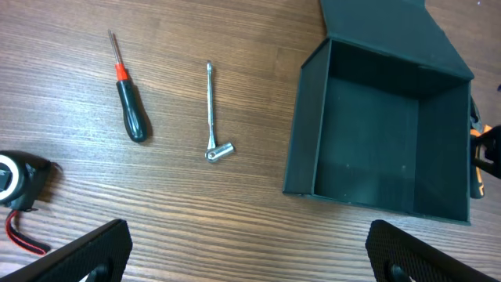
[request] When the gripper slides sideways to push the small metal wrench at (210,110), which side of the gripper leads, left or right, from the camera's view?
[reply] left
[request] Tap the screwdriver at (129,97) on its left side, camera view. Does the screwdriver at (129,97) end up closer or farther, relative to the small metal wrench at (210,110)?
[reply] closer
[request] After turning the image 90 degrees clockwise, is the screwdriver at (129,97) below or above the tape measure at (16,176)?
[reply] below
